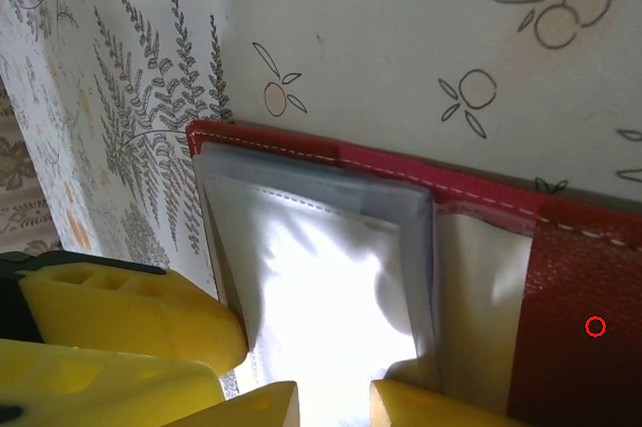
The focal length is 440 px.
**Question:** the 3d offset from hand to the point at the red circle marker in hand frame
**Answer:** Right: 1.4 inches, then up: 1.4 inches, then back: 0.9 inches

